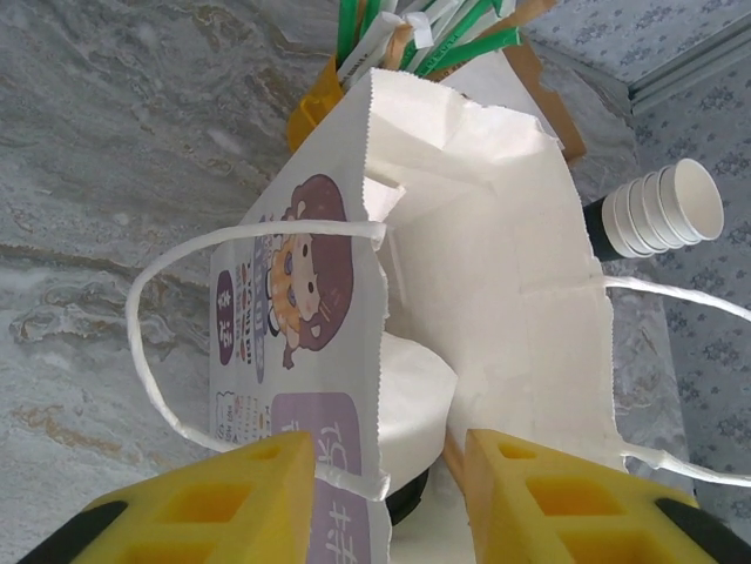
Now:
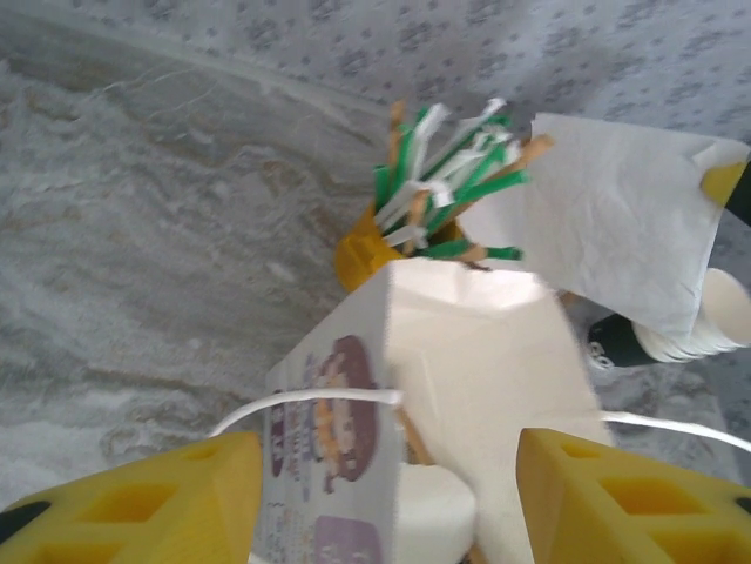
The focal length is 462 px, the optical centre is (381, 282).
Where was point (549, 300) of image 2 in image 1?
[551, 153]
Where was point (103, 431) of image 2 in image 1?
[13, 316]
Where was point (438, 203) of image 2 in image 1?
[419, 43]
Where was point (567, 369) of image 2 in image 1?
[564, 232]
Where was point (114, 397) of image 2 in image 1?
[23, 277]
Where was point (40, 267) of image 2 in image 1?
out of view
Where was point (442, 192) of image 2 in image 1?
[425, 28]
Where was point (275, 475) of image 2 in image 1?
[224, 363]
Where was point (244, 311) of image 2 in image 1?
[182, 185]
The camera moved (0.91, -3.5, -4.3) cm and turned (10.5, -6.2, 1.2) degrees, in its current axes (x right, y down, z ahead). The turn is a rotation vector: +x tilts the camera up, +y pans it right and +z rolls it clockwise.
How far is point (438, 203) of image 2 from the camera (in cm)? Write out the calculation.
Match in image 1: (419, 43)
Lens distortion: small
With the camera's turn undone = (419, 43) rotated by (-10.5, 6.2, -1.2) degrees = (462, 138)
Parallax in y = 138 - 203 = -65 px
Pixels from centre = 138 - 282 = -144 px
Depth = (focal length * move down - pixels from centre * move ahead) / parallax = (462 * (-3.5) - (-144) * (-4.3)) / (-65) = (-1617 - 619.2) / (-65) = -2236.2 / (-65) = 34.4 cm
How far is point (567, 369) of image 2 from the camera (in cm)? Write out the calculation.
Match in image 1: (564, 232)
Lens distortion: small
With the camera's turn undone = (564, 232) rotated by (-10.5, 6.2, -1.2) degrees = (624, 312)
Parallax in x = 624 - 567 = 57 px
Pixels from centre = 624 - 381 = 243 px
Depth = (focal length * move right - pixels from centre * move ahead) / parallax = (462 * 0.91 - 243 * (-4.3)) / 57 = (420.42 - (-1044.9)) / 57 = 1465.32 / 57 = 25.7 cm
